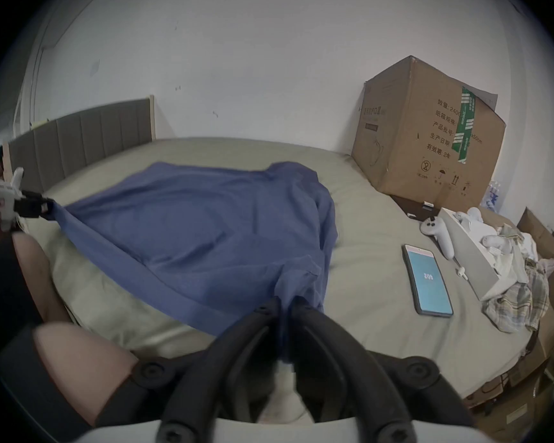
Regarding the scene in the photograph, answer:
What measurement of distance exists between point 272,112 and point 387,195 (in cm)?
87.0

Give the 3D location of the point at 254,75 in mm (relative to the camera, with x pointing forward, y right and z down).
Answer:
(900, -150, -915)

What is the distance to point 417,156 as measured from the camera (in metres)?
0.464

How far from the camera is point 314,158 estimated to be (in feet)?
2.644

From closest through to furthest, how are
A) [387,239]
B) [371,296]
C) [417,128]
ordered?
[371,296] → [387,239] → [417,128]

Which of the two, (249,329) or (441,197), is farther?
(441,197)

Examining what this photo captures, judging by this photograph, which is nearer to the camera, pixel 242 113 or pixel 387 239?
pixel 387 239

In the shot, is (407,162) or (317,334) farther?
(407,162)

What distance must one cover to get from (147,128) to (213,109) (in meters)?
0.573

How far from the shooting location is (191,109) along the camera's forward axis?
3.503ft

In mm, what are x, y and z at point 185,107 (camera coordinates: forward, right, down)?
(1066, -679, -834)

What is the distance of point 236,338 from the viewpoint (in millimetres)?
65

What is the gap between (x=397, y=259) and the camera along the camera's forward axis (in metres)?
0.281

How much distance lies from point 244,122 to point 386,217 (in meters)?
1.054

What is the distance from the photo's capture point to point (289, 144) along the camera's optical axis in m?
1.069

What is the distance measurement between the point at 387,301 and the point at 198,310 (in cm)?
23.9

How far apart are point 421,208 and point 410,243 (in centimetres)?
28.4

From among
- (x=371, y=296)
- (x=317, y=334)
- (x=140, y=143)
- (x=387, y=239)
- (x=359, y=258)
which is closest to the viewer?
(x=317, y=334)

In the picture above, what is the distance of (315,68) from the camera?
2.690 feet

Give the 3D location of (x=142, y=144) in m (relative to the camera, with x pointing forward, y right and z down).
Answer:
(1.038, -1.001, -0.569)

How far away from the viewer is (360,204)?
446mm

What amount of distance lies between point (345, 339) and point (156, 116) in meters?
1.712

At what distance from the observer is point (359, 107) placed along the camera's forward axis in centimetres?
89.8
